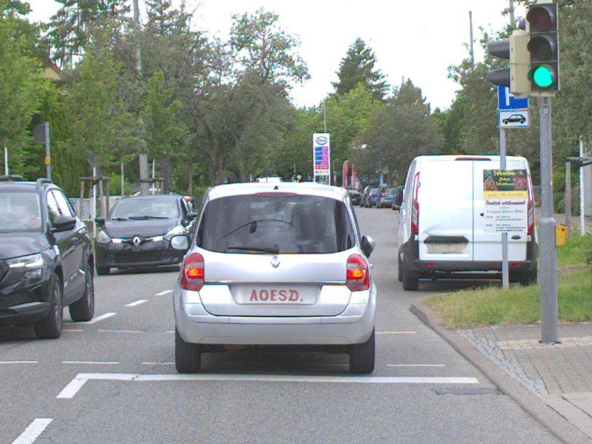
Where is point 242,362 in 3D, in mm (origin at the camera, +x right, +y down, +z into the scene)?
(-428, 1122, 17399)

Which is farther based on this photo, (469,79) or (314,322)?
(469,79)

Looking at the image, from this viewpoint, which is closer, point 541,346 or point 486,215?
point 541,346

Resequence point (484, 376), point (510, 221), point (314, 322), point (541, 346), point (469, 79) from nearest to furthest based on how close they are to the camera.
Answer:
1. point (314, 322)
2. point (484, 376)
3. point (541, 346)
4. point (510, 221)
5. point (469, 79)

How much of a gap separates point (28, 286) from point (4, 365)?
7.21 feet

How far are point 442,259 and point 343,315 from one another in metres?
14.2

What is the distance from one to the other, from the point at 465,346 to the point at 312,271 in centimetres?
471

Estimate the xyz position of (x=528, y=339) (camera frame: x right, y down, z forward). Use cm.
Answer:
(234, 117, 2170)

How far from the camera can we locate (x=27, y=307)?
842 inches

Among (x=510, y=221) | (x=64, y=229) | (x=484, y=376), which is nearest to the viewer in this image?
(x=484, y=376)

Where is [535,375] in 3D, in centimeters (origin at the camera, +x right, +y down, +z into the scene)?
(200, 127, 1803)

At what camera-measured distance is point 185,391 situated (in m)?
16.7

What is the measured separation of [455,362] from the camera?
1970 cm

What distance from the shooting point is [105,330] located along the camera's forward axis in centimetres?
2388

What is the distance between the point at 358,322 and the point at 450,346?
4.50m

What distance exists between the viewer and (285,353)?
16928 millimetres

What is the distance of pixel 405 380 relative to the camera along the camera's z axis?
1792 cm

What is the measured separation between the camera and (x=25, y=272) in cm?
2136

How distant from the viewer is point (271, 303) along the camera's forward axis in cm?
1692

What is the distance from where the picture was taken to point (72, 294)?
21.6 meters

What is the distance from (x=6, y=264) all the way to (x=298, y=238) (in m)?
5.15

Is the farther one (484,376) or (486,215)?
(486,215)

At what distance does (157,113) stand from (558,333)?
4661 cm
